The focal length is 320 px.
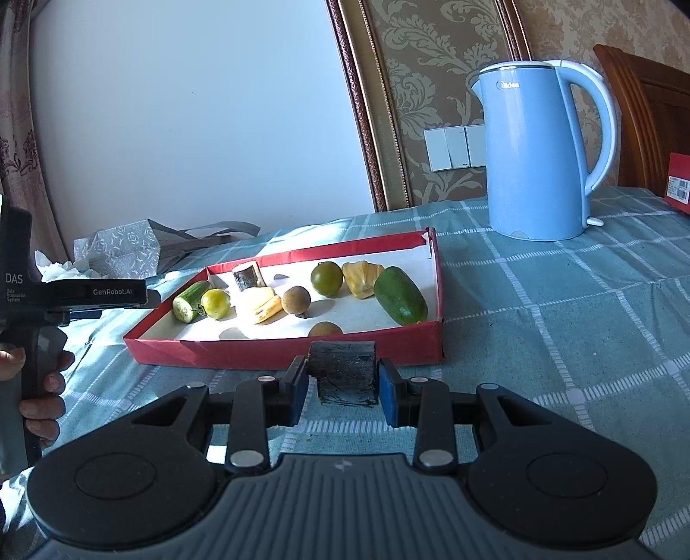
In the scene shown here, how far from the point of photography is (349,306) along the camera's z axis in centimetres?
31.3

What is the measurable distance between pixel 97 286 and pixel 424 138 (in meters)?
0.627

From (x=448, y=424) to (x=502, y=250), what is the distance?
34.3cm

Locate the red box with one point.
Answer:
(679, 183)

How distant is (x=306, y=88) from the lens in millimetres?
634

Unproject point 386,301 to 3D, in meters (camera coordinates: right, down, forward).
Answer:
(0.036, 0.012, 0.264)

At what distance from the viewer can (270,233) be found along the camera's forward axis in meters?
0.658

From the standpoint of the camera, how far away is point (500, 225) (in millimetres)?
399

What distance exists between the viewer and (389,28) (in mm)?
505

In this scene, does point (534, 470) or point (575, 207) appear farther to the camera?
point (575, 207)

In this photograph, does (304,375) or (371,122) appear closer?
(304,375)

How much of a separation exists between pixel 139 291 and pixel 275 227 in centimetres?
60.8

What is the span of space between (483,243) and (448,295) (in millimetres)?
139

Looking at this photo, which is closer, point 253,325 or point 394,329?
point 394,329

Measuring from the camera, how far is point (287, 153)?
2.346ft

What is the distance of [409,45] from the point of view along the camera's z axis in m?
0.518

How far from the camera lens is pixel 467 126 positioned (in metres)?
0.574

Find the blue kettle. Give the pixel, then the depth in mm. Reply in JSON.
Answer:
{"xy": [537, 155], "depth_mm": 317}

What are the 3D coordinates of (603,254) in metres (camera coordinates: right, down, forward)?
(0.303, -0.037, 0.282)
